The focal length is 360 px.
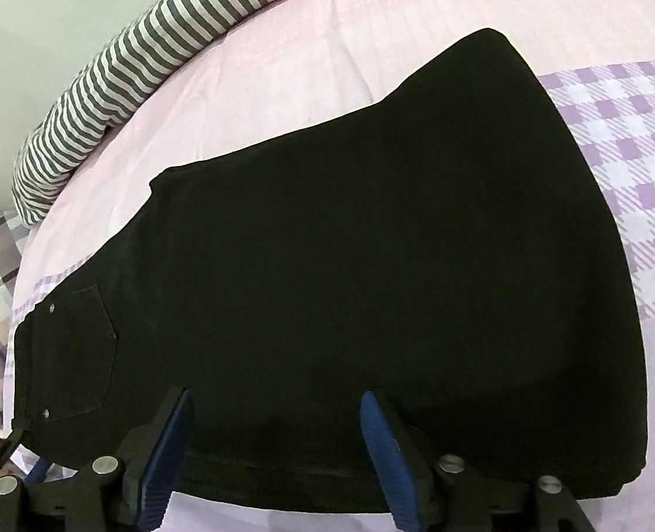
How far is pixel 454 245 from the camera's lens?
0.461 ft

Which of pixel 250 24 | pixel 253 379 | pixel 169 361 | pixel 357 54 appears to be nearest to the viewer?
pixel 253 379

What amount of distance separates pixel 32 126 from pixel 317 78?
0.72 meters

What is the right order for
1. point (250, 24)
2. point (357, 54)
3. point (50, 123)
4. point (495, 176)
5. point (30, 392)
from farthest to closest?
point (50, 123), point (250, 24), point (30, 392), point (357, 54), point (495, 176)

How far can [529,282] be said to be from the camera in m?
0.12

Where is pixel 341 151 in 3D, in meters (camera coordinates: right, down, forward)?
(0.009, -0.062, 0.188)

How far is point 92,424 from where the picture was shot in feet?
0.71

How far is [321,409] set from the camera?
0.15 m

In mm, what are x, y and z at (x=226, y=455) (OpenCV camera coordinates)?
(-49, 97, 159)

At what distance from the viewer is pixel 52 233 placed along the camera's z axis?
460 millimetres

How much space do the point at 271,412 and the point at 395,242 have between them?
0.317 feet

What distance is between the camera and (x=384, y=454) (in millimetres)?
89

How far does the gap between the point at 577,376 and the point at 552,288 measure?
33 mm

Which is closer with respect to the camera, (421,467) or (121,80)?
(421,467)

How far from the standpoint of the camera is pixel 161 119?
364mm

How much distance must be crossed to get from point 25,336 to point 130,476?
39.3 cm

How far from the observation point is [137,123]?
396 mm

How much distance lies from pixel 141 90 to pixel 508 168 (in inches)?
17.67

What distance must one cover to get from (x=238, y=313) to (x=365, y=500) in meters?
0.11

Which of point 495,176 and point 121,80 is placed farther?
point 121,80

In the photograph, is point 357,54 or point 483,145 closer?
point 483,145

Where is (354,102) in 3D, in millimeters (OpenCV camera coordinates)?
(20, -109, 221)

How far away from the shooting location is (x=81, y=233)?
386 mm
